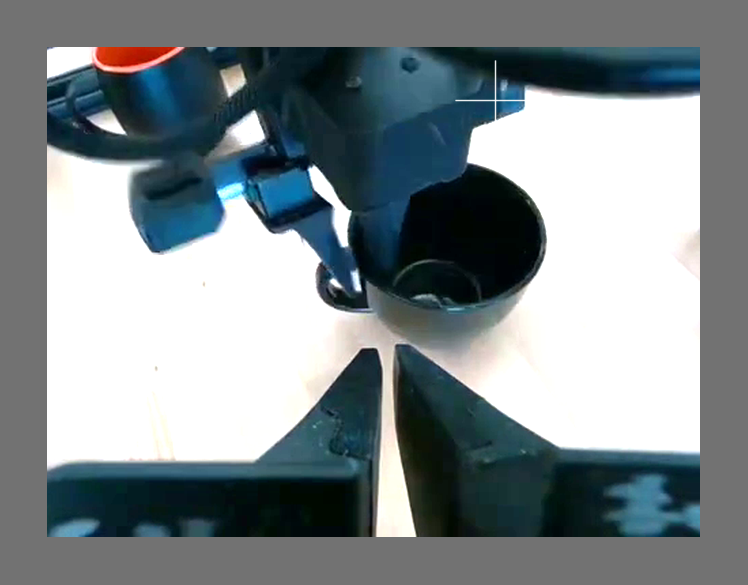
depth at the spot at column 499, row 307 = 23.7 centimeters
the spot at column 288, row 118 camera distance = 16.7 centimeters
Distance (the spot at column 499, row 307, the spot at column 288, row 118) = 14.1 centimeters
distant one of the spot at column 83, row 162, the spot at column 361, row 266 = the spot at column 83, row 162
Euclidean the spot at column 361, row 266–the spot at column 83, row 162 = 38.7 centimeters
